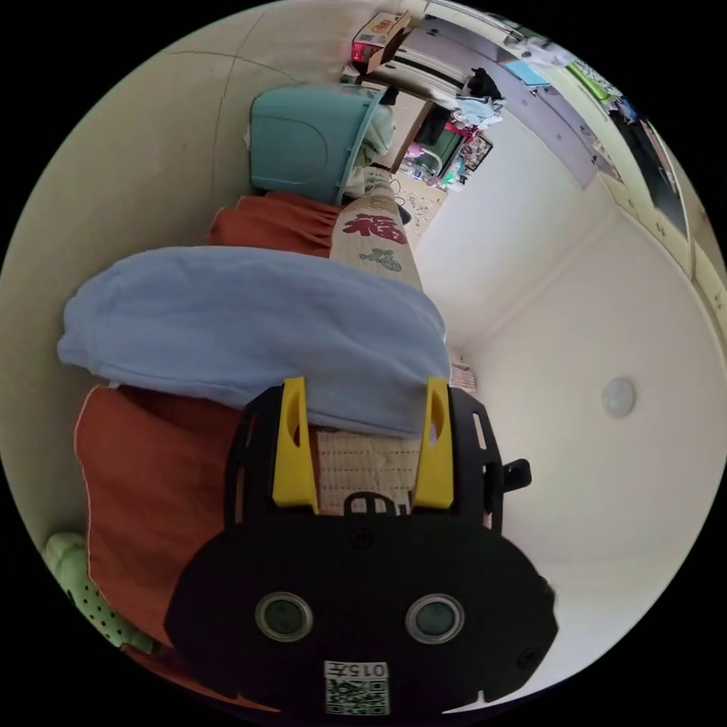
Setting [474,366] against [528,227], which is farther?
[474,366]

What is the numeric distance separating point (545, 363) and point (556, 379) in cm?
26.2

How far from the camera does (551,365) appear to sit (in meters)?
2.15

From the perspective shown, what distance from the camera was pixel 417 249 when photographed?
2125 mm

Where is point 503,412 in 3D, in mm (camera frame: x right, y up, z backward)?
(2027, -607, -2712)

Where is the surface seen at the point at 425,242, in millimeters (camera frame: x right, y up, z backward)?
(664, 1420, -2055)

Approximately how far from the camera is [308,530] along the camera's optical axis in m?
0.05

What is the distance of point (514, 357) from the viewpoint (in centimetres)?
269.2

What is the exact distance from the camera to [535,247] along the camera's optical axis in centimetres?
189.4

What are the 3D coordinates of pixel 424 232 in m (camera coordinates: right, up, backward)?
(0.629, 1.487, -1.961)

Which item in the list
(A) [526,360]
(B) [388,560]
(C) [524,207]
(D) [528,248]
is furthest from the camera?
(A) [526,360]

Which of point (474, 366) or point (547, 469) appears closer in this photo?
point (547, 469)

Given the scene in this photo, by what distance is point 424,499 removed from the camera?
0.199 ft

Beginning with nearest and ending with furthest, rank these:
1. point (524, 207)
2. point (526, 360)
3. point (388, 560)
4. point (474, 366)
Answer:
point (388, 560) < point (524, 207) < point (526, 360) < point (474, 366)

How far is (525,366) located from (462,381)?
1033 mm

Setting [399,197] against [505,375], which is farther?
[505,375]

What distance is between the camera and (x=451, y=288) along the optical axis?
2541 millimetres

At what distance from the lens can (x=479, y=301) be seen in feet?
8.78

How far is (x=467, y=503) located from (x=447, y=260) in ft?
8.90

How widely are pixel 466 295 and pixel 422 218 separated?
4.119 ft

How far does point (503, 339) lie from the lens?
2.90m

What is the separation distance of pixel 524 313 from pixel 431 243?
1.82 metres

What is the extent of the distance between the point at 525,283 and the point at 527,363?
1.14 metres
